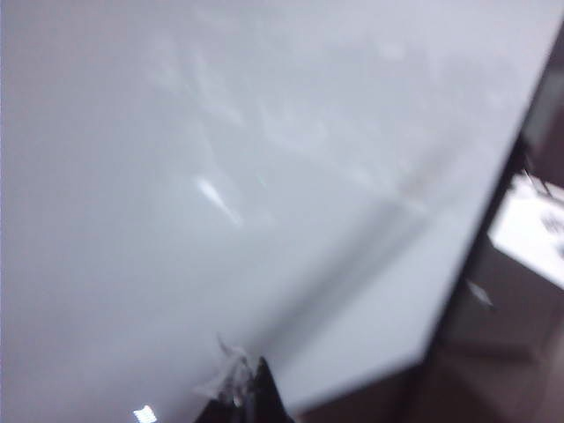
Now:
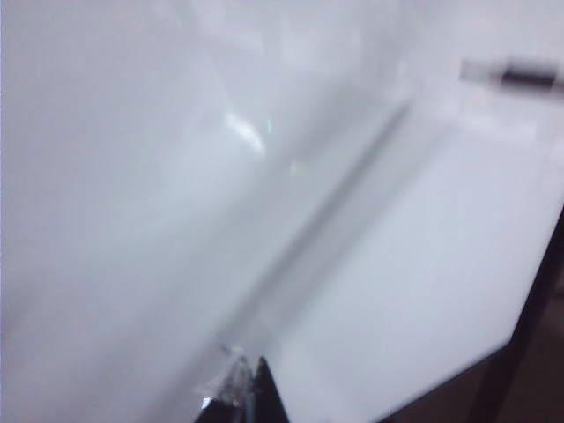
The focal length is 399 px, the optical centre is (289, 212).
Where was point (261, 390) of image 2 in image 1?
on the gripper
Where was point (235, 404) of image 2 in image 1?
on the gripper
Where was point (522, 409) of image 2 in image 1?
out of view
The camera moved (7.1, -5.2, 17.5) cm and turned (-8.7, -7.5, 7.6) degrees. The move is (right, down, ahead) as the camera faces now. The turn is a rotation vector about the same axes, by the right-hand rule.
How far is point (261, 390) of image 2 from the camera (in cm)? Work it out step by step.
In image 1: it moves with the camera, so can't triangulate
Depth by eye ≈ 8.4 cm
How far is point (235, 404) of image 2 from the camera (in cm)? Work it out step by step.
In image 1: it moves with the camera, so can't triangulate
Depth by eye ≈ 8.2 cm
